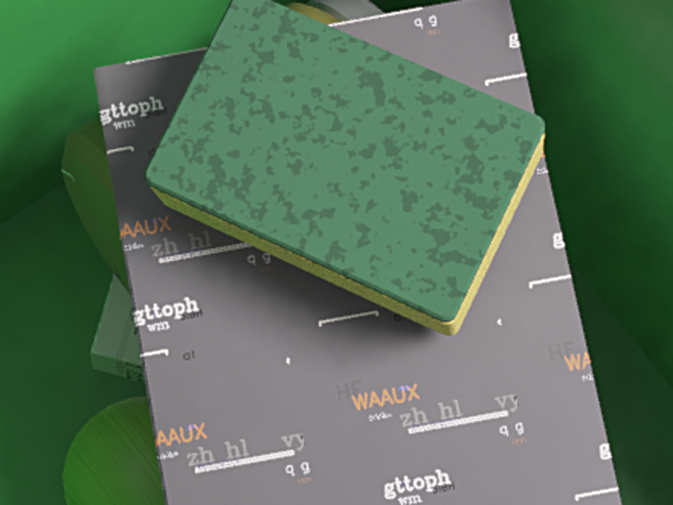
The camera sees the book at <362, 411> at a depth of 22 inches.
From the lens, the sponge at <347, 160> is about 21 inches away.
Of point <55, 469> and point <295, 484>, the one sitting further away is point <55, 469>.
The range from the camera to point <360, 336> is 23 inches.
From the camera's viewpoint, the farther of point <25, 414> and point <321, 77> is point <25, 414>.
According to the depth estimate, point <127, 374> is 28 inches from the camera.
